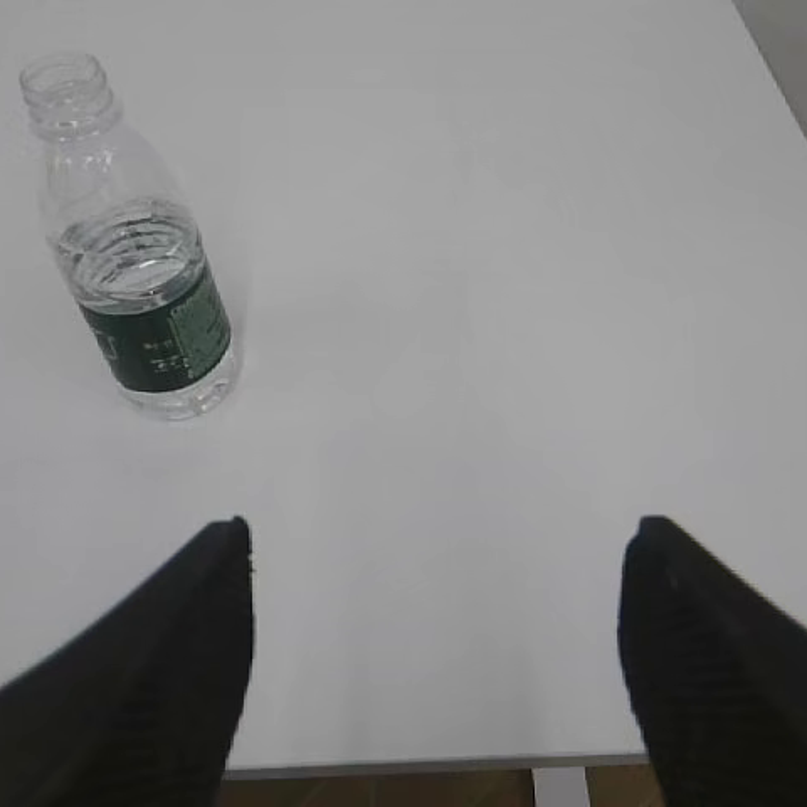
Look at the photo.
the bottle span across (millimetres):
55
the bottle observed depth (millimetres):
330
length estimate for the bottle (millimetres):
174
